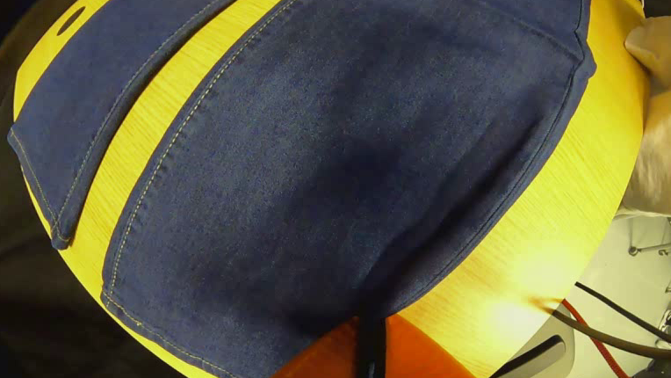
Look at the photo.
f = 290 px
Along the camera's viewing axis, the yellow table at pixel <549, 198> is 13.1 cm out.
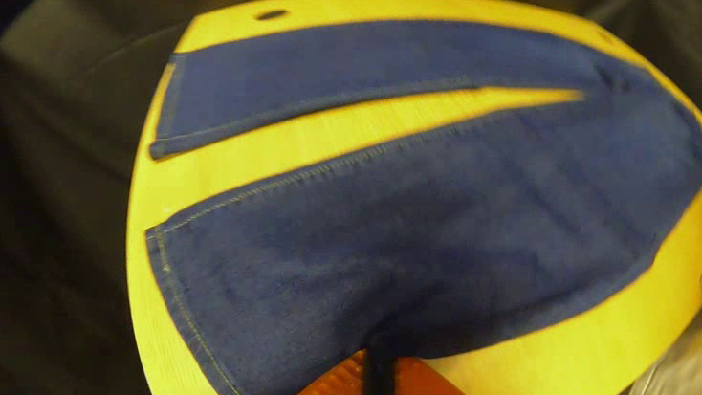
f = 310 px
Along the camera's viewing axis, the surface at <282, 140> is 23.3 cm out.
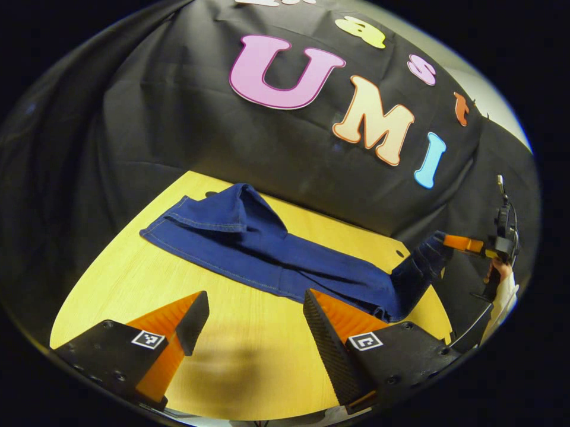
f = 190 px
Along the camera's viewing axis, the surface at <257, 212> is 41.8 cm out.
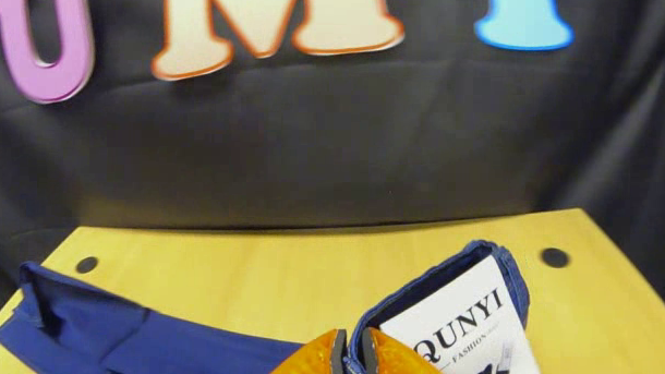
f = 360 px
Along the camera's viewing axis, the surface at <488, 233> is 56.1 cm out.
